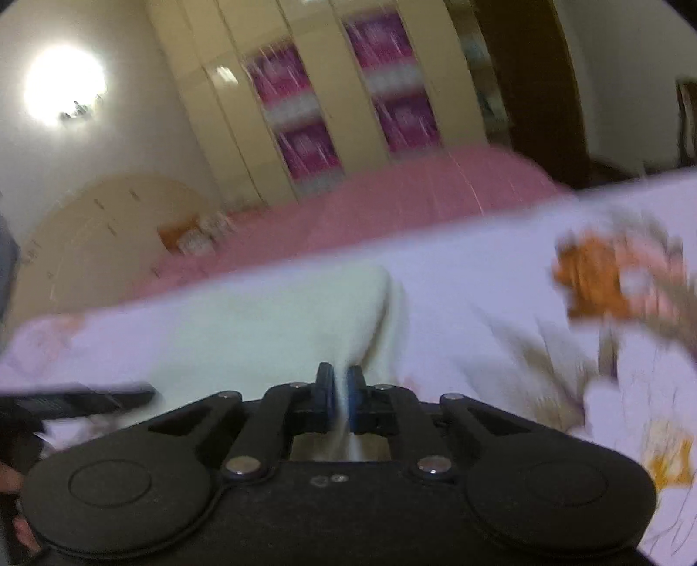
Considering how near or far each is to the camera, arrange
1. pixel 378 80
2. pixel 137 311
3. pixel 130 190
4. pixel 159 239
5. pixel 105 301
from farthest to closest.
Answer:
1. pixel 378 80
2. pixel 159 239
3. pixel 130 190
4. pixel 105 301
5. pixel 137 311

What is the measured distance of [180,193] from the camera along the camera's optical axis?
1909mm

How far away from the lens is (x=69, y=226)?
3.568 ft

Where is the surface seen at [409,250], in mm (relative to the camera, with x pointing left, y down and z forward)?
(-65, -46, 310)

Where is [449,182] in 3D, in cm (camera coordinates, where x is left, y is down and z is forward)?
(-44.4, -47.6, 123.5)

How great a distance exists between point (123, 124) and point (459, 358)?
222.5 centimetres

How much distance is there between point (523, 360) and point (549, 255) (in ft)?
0.372

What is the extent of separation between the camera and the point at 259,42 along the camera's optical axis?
68.90 inches

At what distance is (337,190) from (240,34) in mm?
1554

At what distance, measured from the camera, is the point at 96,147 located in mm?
1281

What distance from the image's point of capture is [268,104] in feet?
6.706

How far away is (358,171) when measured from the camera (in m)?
2.299

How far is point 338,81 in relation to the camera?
191.2 centimetres

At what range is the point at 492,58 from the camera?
1.939 m

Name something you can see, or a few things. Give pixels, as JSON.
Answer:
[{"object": "garment", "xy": [270, 322]}]

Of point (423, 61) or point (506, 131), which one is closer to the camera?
point (423, 61)

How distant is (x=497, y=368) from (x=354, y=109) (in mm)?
2316

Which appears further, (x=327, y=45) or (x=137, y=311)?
(x=327, y=45)
